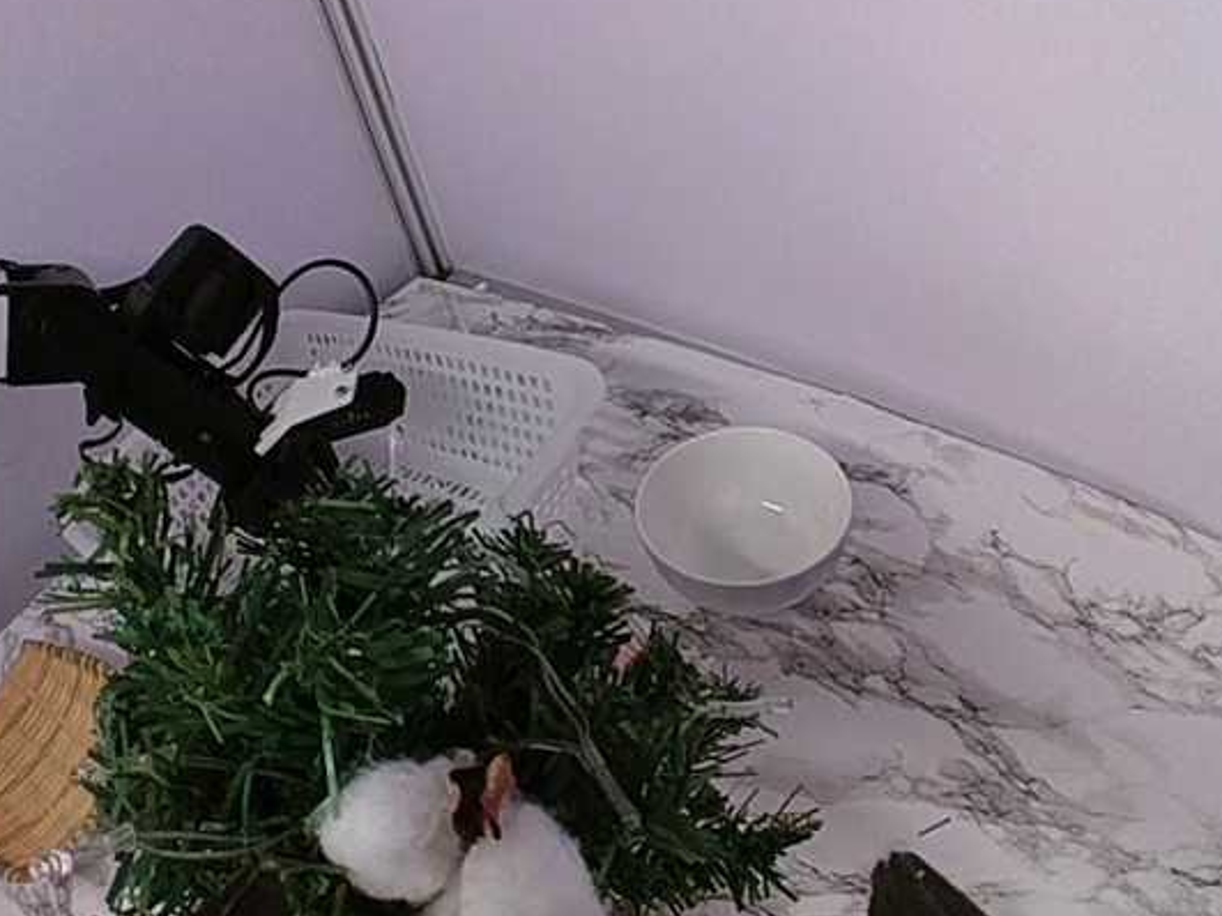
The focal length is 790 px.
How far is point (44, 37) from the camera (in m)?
0.479
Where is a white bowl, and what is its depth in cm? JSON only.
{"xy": [744, 512], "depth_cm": 46.6}
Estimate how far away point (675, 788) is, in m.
0.175
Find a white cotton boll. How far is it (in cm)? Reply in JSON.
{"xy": [535, 914], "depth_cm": 12.6}
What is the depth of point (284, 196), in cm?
71.3
